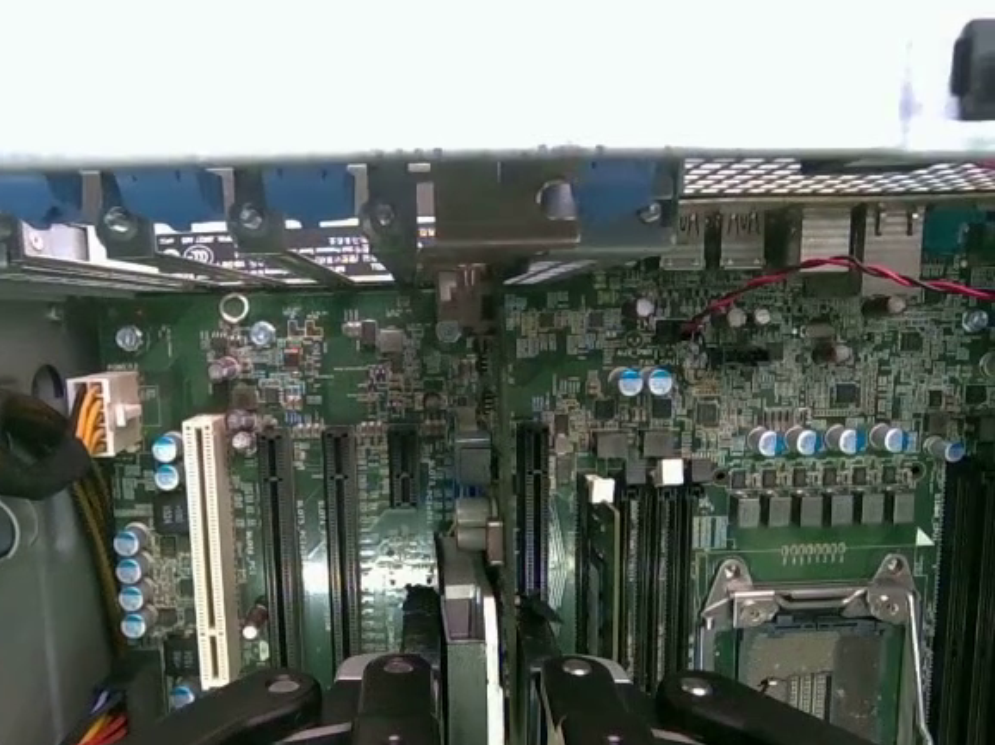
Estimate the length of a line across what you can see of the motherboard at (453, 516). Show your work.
Actual span: about 26.6 cm
Edges: (141, 543), (946, 475)
Span in pixels = sqrt((946 - 141)^2 + (543 - 475)^2) = 808 px
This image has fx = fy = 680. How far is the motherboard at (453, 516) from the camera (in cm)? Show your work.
Depth = focal length * actual span / span in pixels = 680 * 26.6 / 808 = 22.4 cm
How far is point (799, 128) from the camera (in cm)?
6.4
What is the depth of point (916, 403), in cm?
22.1
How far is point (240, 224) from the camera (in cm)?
10.2
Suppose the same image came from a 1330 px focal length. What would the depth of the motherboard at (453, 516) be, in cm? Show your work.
Depth = focal length * actual span / span in pixels = 1330 * 26.6 / 808 = 43.8 cm
